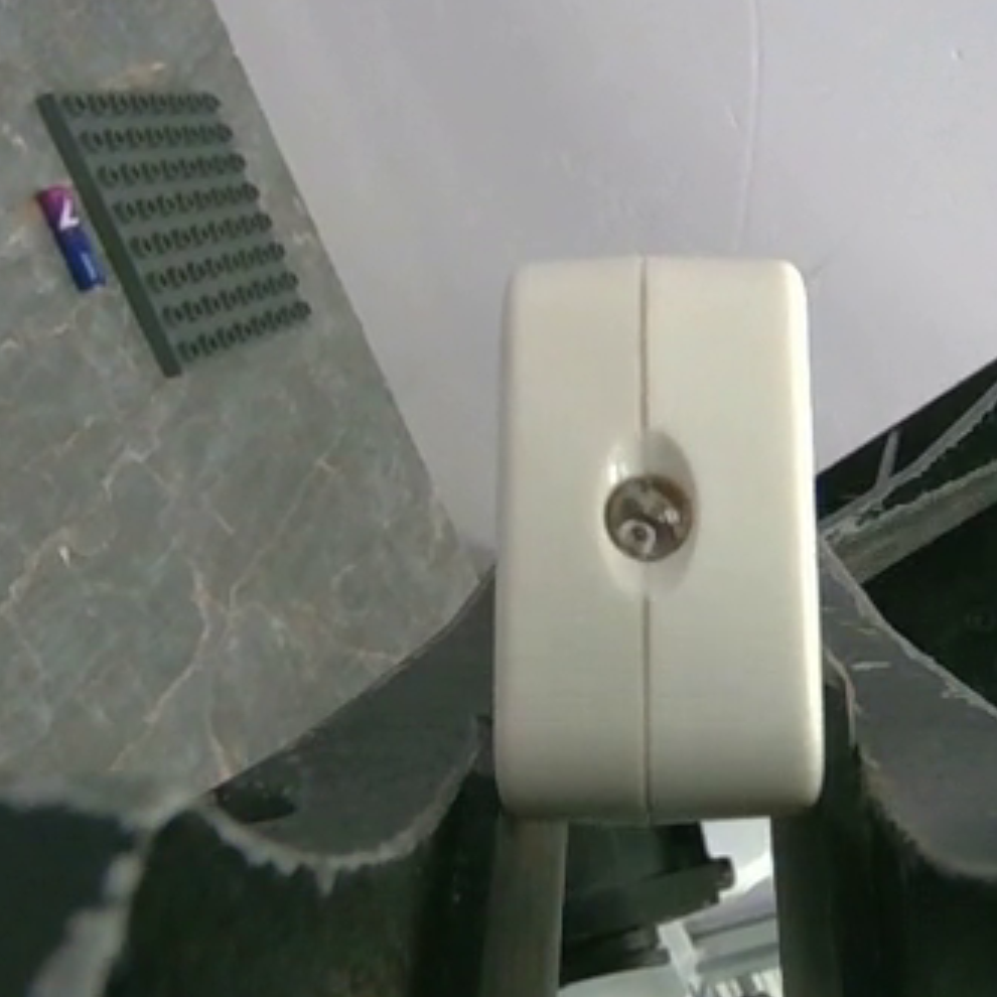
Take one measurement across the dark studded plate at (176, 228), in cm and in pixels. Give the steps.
Actual span ≈ 12.4 cm
Opposite edges: (123, 92), (238, 344)
Apparent span = √((238 - 123)² + (344 - 92)²) = 277 px
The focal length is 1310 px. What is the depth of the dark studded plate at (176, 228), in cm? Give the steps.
Distance = focal length × actual span / apparent span = 1310 × 12.4 / 277 = 58.6 cm
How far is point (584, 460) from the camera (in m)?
0.079
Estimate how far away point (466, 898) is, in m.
0.074
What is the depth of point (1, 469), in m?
0.448
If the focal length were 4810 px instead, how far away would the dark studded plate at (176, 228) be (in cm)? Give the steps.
Distance = focal length × actual span / apparent span = 4810 × 12.4 / 277 = 215.3 cm
